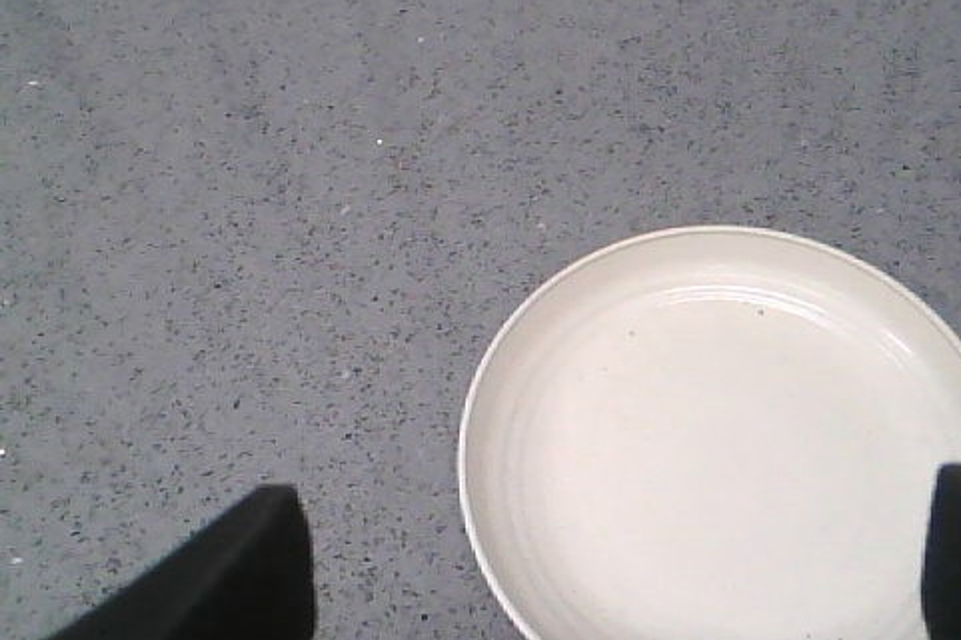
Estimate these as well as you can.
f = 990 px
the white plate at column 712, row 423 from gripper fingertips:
26.2 cm
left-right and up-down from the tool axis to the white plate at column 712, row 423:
right: 4.1 cm and down: 11.3 cm
